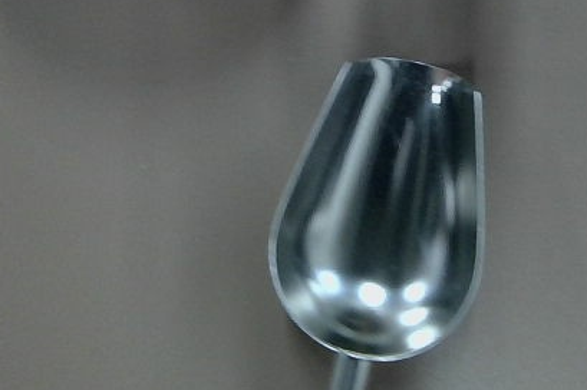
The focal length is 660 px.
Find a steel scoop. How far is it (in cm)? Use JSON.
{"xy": [379, 225], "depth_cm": 31.5}
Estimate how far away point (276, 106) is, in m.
0.36
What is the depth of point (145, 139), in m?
0.36
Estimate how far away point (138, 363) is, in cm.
35.2
